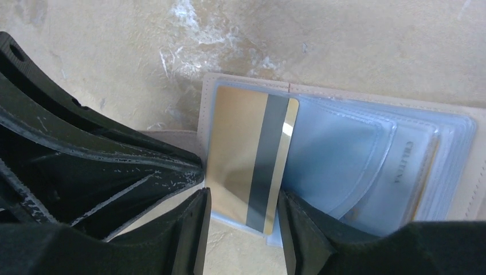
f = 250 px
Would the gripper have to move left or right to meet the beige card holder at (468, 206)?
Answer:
right
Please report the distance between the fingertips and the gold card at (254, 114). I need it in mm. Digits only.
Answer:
43
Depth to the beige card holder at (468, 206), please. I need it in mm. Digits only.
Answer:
124
